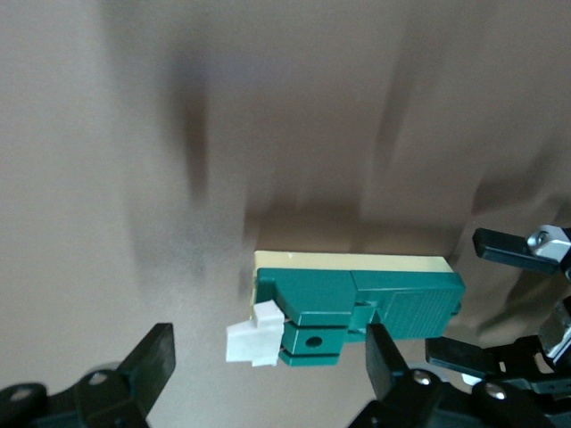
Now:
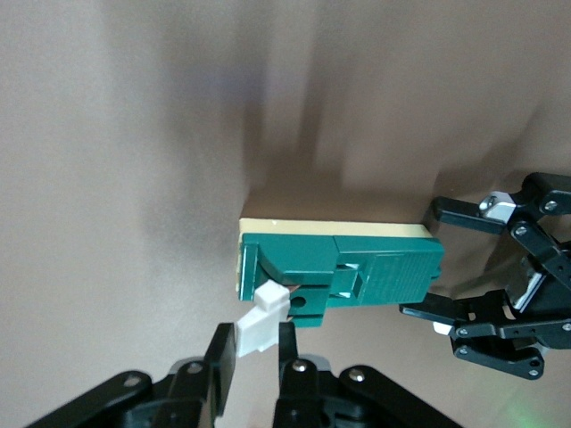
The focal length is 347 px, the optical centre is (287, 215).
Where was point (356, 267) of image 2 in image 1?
[374, 304]
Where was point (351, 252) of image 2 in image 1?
[369, 290]
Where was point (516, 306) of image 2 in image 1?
[549, 354]
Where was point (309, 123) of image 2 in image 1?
[328, 155]
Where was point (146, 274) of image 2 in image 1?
[156, 304]
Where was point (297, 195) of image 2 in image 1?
[314, 227]
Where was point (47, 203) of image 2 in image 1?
[56, 235]
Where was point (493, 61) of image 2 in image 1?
[526, 91]
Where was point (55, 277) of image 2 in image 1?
[63, 307]
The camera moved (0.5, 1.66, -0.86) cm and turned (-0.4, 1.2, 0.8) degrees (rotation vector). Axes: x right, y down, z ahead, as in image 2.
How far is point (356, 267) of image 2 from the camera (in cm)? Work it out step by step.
Same point in image 1: (374, 304)
Lens distortion: small
Without the rotation = (374, 304) rotated by (0.4, -1.2, -0.8) degrees = (367, 300)
Disparity in y = 300 − 267 = 33 px
Pixels from centre = 300 − 215 = 85 px
Depth = (focal length × move down − pixels from centre × move ahead) ÷ disparity = (347 × 1.66 − 85 × (-0.86)) ÷ 33 = (576.02 − (-73.1)) ÷ 33 = 649.12 ÷ 33 = 19.7 cm
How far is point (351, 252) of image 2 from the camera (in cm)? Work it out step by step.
Same point in image 1: (369, 290)
Lens distortion: small
Without the rotation = (369, 290) rotated by (0.4, -1.2, -0.8) degrees = (362, 286)
Disparity in y = 286 − 252 = 34 px
Pixels from centre = 286 − 215 = 71 px
Depth = (focal length × move down − pixels from centre × move ahead) ÷ disparity = (347 × 1.66 − 71 × (-0.86)) ÷ 34 = (576.02 − (-61.06)) ÷ 34 = 637.08 ÷ 34 = 18.7 cm
